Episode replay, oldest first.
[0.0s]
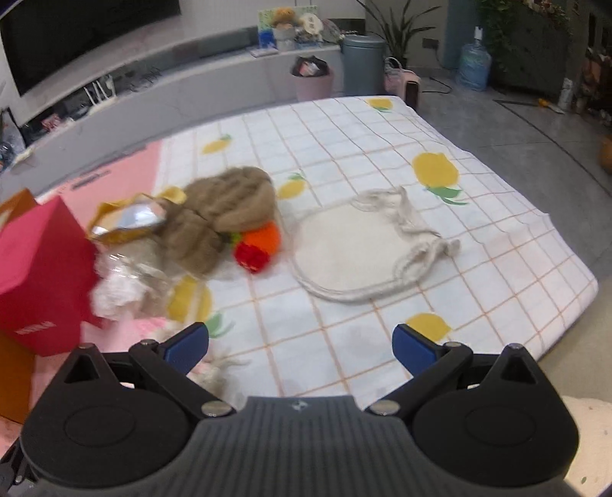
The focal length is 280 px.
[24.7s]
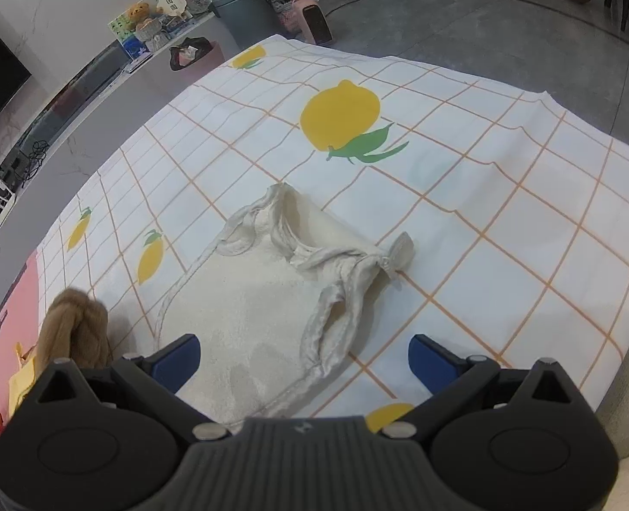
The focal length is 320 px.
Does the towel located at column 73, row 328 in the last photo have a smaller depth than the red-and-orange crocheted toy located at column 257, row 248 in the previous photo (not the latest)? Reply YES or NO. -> YES.
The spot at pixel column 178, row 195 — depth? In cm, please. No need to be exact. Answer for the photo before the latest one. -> 28 centimetres.
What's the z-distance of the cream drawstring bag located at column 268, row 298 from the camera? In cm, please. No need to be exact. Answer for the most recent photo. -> 19 centimetres.
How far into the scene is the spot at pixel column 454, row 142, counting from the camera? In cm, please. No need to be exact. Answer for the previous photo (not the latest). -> 115 centimetres.
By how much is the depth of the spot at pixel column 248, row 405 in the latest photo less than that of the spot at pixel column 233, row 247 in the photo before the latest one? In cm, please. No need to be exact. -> 10 centimetres.
